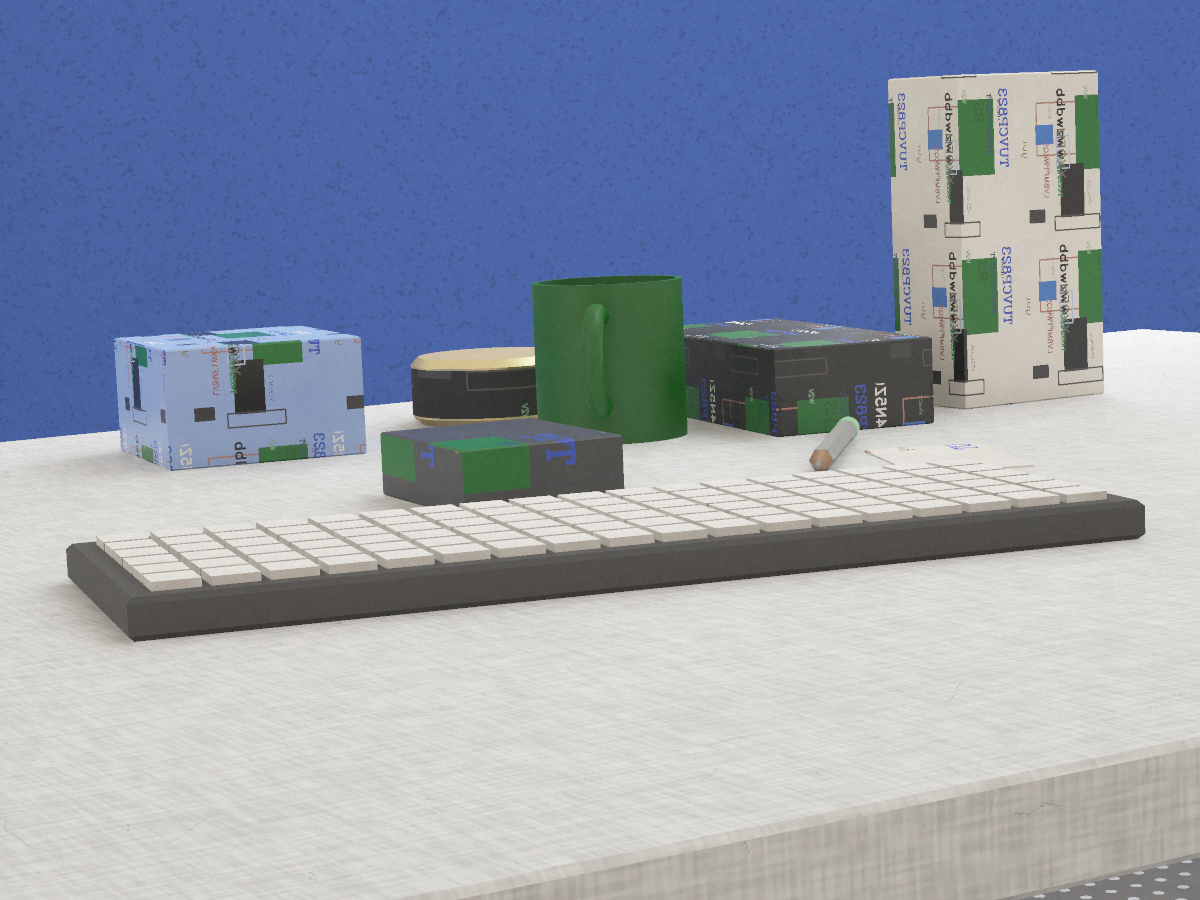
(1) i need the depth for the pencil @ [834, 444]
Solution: approximately 118.1cm
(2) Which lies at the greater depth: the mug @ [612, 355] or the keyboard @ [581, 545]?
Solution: the mug
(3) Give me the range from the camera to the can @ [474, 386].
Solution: approximately 138.5cm
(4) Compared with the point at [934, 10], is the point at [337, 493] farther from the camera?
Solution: no
